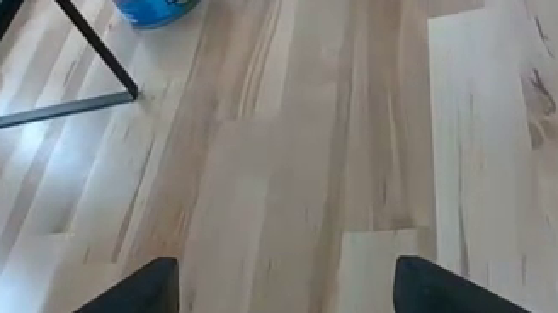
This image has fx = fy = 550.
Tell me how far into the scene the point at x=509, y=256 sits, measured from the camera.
23.5 centimeters
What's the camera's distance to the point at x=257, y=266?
27.5 centimeters
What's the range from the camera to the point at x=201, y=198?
31.7 centimeters
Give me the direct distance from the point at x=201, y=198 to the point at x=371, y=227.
10.3 centimeters
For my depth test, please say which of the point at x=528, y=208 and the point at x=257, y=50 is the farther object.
The point at x=257, y=50
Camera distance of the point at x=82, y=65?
45.6 centimeters
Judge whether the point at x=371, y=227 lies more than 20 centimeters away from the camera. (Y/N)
Y
